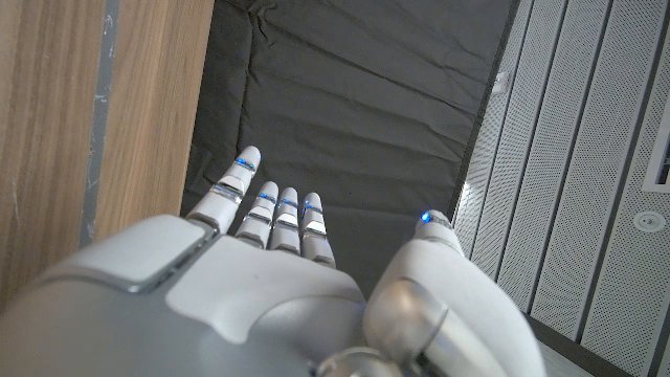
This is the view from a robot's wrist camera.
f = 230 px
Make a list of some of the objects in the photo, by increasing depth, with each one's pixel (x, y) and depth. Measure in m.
1. brown wooden panel: [160, 47]; 0.290 m
2. black fabric sheet: [372, 108]; 0.692 m
3. perforated white metal panel: [580, 34]; 1.162 m
4. perforated white metal panel: [545, 18]; 1.308 m
5. perforated white metal panel: [471, 198]; 1.615 m

